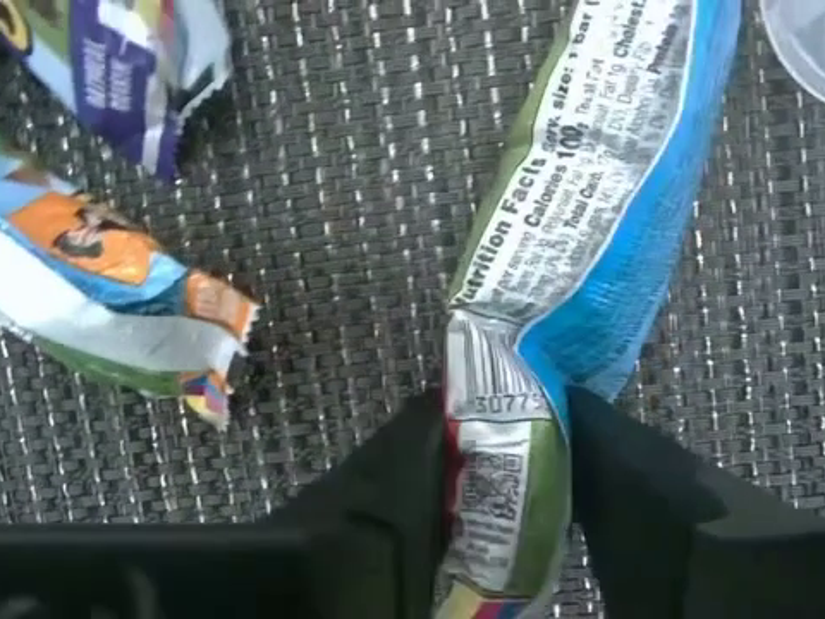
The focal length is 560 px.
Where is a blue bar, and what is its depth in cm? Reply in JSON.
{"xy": [588, 258], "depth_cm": 9.5}
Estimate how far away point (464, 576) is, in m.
0.091
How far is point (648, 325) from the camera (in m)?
0.105
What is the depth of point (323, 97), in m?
0.113
